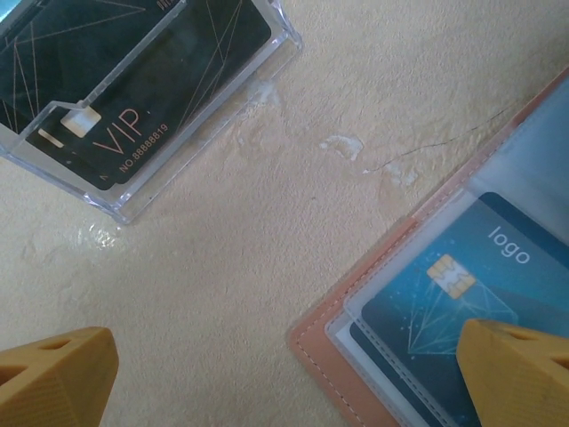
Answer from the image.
What's the depth to the spot at pixel (100,160)?
A) 28.2 centimetres
B) 13.0 centimetres
B
So is the pink folding wallet seen at (320,351) further from the camera than 20 centimetres, would you say?
A) Yes
B) No
B
Please report the distance between the lens and the blue plastic card seen at (427,303).
A) 10.2 centimetres
B) 7.2 centimetres
A
Need depth of the spot at pixel (276,190) from the camera.
A) 8.9 centimetres
B) 13.0 centimetres
B
Camera distance of the spot at pixel (382,106)?
A) 26.2 centimetres
B) 12.7 centimetres
B
Looking at this photo, what's the depth of the spot at pixel (277,198)?
A) 24.0 centimetres
B) 12.9 centimetres
C) 83.8 centimetres
D) 44.9 centimetres
B
How far is the spot at pixel (305,100) from where the picture was taken?
A) 13.6 centimetres
B) 6.6 centimetres
C) 27.9 centimetres
A
Estimate how far from the lens the spot at pixel (373,153) is.
A) 21.7 centimetres
B) 38.0 centimetres
C) 7.0 centimetres
D) 12.3 centimetres
D
